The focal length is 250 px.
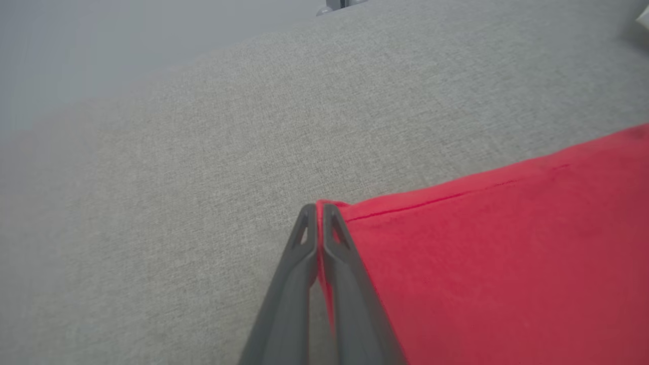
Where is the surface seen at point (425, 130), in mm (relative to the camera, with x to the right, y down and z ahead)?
(59, -37, 144)

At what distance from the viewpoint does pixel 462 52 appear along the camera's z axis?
174mm

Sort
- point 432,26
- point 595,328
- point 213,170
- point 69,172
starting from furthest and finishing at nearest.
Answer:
1. point 432,26
2. point 69,172
3. point 213,170
4. point 595,328

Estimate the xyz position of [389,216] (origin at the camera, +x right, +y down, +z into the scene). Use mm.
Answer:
(31, 11, 118)

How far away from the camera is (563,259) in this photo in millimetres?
100

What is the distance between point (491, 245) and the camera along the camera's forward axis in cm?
10.6

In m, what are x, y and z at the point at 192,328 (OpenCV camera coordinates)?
(-0.060, 0.061, 0.110)

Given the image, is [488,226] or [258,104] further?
[258,104]

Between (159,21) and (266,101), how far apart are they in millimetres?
393

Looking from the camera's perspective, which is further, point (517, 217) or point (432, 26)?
point (432, 26)

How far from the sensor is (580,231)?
4.08 inches

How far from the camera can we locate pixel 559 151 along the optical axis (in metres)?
0.125

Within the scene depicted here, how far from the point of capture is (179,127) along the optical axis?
17.7 cm

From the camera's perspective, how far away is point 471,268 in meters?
0.102

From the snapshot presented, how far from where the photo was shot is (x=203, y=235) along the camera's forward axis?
131 mm

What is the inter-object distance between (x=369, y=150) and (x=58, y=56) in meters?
0.572

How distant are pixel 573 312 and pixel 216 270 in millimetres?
152

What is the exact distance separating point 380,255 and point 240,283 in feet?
0.218

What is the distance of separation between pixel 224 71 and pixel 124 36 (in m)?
0.358

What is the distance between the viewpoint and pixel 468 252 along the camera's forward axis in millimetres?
105

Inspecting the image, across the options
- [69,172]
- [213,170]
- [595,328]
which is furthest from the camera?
[69,172]

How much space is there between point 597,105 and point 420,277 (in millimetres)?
152
